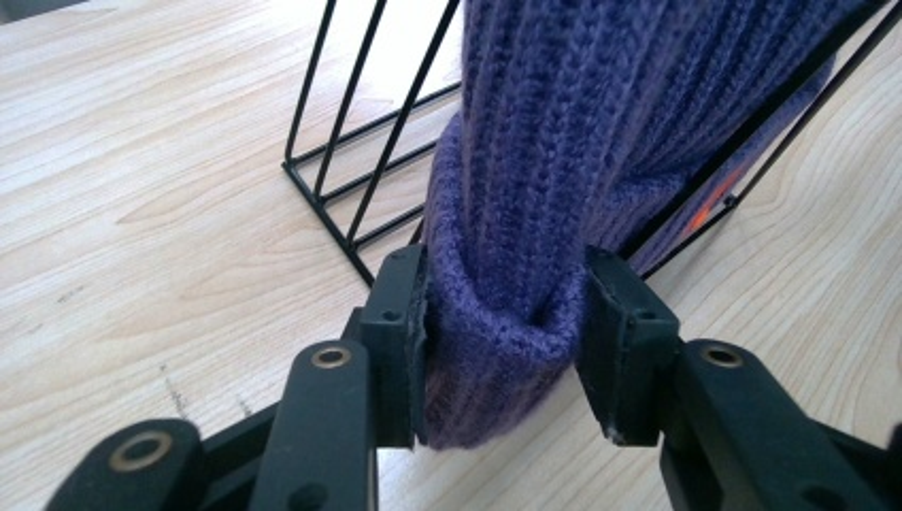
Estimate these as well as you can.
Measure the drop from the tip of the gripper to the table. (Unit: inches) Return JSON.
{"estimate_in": 3.7}

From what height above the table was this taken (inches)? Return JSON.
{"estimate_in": 7.7}

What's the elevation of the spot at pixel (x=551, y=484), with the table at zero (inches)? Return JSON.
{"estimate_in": 0.0}

